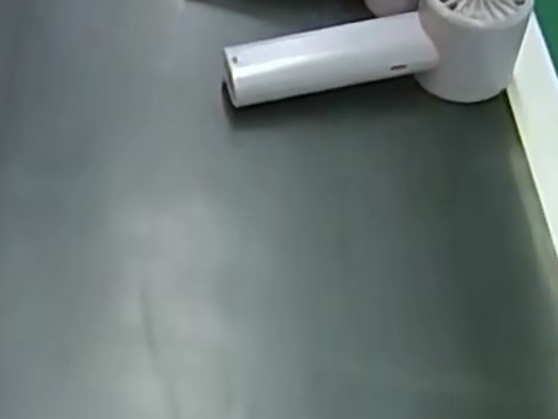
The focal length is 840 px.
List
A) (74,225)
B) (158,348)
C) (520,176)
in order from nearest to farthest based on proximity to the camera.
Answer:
1. (158,348)
2. (74,225)
3. (520,176)

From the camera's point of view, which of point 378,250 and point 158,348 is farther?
point 378,250

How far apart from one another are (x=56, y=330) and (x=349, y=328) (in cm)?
12.6

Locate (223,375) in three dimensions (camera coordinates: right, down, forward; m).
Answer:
(-0.023, 0.069, 0.348)

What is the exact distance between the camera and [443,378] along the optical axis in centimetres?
36.0

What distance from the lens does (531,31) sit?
0.45 m

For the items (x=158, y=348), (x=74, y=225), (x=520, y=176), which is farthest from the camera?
(x=520, y=176)

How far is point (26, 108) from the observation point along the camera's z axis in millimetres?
434

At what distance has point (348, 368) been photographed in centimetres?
35.6

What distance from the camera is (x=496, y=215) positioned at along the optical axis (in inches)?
16.26

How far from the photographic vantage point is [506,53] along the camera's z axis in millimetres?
456

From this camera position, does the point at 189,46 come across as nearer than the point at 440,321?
No

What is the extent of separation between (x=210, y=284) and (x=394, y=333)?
83 mm

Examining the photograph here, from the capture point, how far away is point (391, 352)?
1.188ft

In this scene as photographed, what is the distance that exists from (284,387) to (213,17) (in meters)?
0.23

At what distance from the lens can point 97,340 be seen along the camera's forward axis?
1.161ft

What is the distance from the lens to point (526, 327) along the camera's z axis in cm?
38.1

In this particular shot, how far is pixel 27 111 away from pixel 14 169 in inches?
1.66

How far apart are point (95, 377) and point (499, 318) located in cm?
17.9

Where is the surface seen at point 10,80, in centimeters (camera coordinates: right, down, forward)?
(-14.3, -6.9, 44.4)

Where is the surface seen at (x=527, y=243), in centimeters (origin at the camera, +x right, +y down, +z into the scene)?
(12.0, 1.7, 40.9)

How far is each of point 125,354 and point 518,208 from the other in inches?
8.09

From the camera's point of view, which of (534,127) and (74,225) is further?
(534,127)
